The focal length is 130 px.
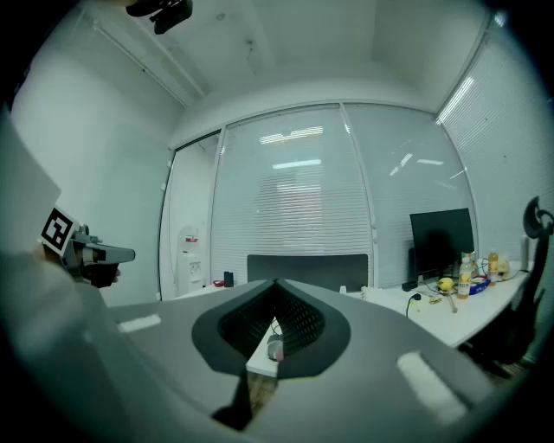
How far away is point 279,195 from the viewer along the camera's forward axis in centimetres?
93.9

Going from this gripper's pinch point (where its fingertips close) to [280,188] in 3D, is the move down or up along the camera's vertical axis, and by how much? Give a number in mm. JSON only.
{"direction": "up", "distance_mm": 264}

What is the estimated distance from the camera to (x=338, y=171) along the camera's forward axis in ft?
2.81

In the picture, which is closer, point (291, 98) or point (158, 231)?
point (291, 98)

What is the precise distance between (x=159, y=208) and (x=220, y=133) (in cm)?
120.0

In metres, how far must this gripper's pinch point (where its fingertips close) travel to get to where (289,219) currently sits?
0.79

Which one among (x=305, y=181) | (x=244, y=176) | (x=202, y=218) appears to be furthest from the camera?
(x=202, y=218)

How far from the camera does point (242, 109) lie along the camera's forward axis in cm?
122.2

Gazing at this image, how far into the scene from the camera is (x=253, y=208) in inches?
38.42

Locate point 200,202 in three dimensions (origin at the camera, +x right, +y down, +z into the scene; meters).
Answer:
(-1.438, -0.260, 2.223)

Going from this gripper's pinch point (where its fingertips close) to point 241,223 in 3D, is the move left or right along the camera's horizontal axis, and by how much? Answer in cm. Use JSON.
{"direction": "left", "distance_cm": 26.6}

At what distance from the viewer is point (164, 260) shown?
1569 mm

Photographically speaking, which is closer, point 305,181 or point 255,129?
point 305,181

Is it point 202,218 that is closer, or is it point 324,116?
point 324,116

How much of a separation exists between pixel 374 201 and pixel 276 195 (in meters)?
0.69

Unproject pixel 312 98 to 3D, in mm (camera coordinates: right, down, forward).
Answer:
(354, -1192, 1020)

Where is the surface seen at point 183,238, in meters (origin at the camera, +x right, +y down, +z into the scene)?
(-1.525, 0.348, 1.829)

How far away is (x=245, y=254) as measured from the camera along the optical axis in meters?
0.93

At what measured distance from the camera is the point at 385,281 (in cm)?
65.0

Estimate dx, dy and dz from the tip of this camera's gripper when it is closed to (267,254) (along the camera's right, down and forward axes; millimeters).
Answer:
(-61, 211, 778)

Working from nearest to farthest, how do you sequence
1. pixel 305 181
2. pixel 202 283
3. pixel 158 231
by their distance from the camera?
pixel 305 181
pixel 158 231
pixel 202 283

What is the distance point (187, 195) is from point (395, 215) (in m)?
2.73

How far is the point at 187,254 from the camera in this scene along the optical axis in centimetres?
173.3

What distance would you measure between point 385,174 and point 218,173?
139.1 cm

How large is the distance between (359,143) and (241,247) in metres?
1.22

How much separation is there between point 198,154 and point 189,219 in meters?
1.30

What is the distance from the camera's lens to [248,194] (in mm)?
1011
